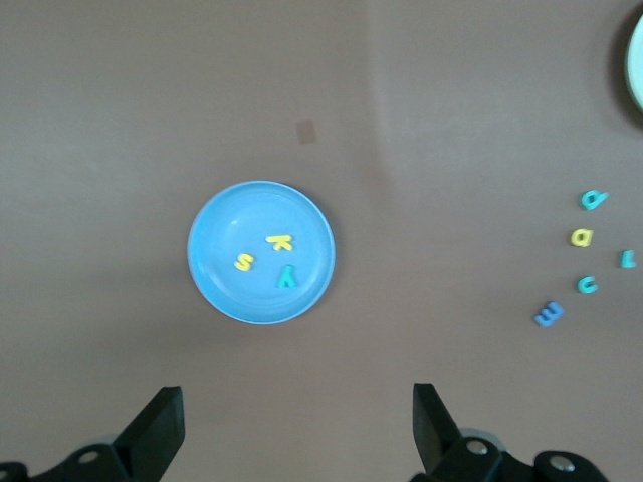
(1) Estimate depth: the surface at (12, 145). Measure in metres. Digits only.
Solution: 0.530
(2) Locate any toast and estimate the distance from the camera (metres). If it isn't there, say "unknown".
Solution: unknown
